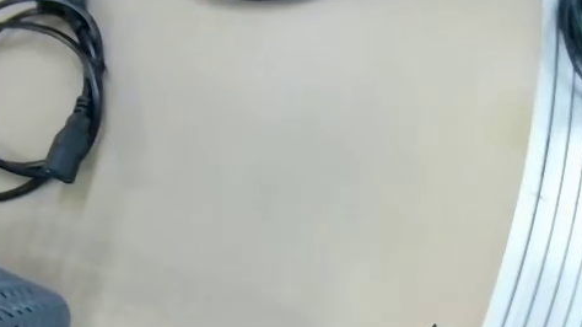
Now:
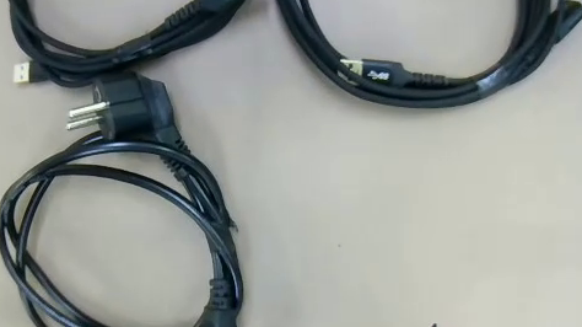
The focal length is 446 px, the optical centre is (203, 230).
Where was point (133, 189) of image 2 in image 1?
[43, 45]
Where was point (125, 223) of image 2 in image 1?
[33, 73]
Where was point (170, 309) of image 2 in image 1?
[46, 141]
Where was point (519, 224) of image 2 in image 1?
[341, 92]
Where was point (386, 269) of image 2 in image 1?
[219, 115]
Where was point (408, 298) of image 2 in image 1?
[238, 142]
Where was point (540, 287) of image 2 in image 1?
[369, 150]
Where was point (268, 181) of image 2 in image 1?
[138, 45]
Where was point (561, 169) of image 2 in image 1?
[381, 55]
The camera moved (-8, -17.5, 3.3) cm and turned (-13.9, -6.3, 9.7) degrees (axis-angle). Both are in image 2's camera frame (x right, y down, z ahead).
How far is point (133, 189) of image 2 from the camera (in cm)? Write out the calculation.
Match in image 1: (43, 45)
Lens distortion: too large to triangulate
Depth by eye: about 26.2 cm
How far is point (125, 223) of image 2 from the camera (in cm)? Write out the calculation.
Match in image 1: (33, 73)
Lens distortion: too large to triangulate
Depth by eye: about 26.8 cm
